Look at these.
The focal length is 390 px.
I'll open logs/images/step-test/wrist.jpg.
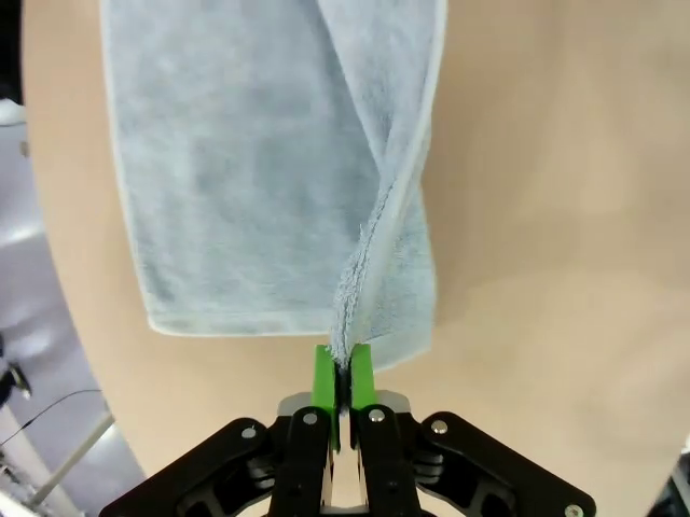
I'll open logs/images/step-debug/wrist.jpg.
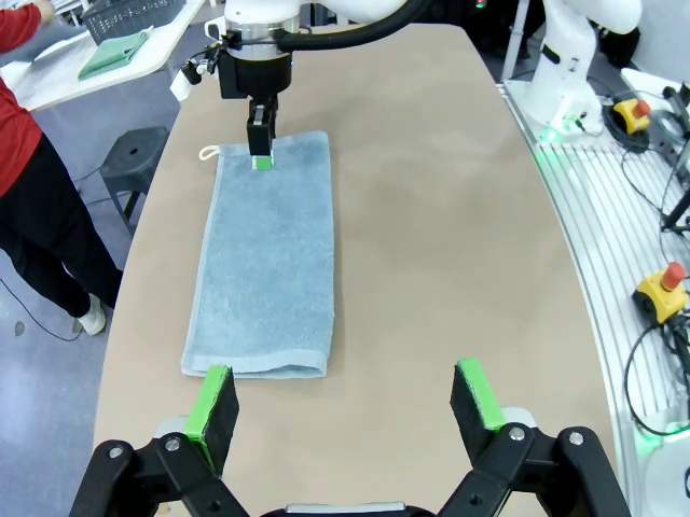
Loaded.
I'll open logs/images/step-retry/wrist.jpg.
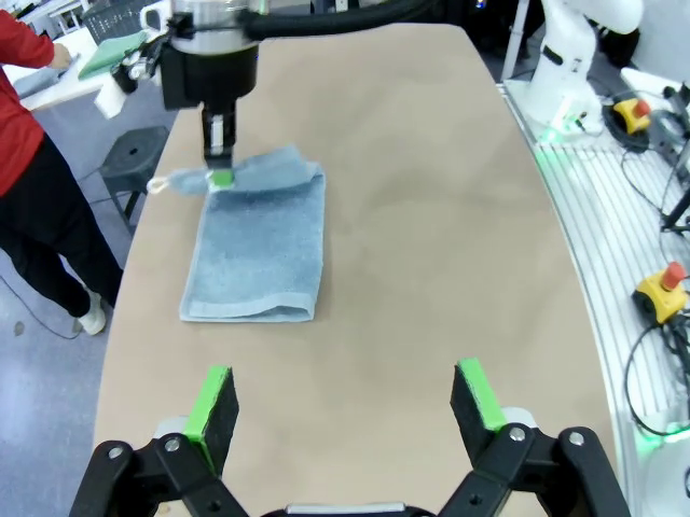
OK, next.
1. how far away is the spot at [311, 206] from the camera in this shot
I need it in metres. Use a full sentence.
In camera coordinates, the spot at [311, 206] has a depth of 0.509 m.
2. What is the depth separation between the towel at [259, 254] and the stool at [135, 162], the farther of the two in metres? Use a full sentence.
Along the viewing axis, the stool at [135, 162] lies beyond the towel at [259, 254] by 0.770 m.
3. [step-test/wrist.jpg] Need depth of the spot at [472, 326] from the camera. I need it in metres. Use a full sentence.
The estimated depth of the spot at [472, 326] from the camera is 0.243 m.
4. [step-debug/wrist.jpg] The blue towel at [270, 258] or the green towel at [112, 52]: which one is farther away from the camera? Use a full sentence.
Comparing the blue towel at [270, 258] with the green towel at [112, 52], the object at greater depth is the green towel.
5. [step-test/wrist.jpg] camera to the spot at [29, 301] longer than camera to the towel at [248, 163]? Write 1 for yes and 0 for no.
1
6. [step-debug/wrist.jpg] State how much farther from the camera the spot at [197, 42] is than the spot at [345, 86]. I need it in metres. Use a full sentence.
The depth offset of the spot at [197, 42] relative to the spot at [345, 86] is 1.911 m.
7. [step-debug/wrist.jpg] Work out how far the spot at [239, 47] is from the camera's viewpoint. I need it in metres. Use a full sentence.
The camera depth at the spot at [239, 47] is 0.377 m.
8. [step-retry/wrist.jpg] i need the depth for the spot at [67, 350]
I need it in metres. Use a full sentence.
The estimated depth of the spot at [67, 350] from the camera is 1.339 m.
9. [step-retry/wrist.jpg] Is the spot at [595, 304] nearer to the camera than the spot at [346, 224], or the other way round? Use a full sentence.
The nearer to the camera, of the spot at [346, 224] and the spot at [595, 304], is the spot at [346, 224].
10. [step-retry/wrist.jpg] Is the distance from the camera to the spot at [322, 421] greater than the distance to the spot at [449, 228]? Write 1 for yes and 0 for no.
0
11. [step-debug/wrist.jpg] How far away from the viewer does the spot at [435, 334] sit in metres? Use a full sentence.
The estimated depth of the spot at [435, 334] from the camera is 0.413 m.
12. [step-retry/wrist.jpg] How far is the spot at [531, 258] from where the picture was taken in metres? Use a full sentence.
The camera depth at the spot at [531, 258] is 0.455 m.
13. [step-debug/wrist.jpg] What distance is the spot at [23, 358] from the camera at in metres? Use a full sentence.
Relative to the camera, the spot at [23, 358] sits at a depth of 1.312 m.
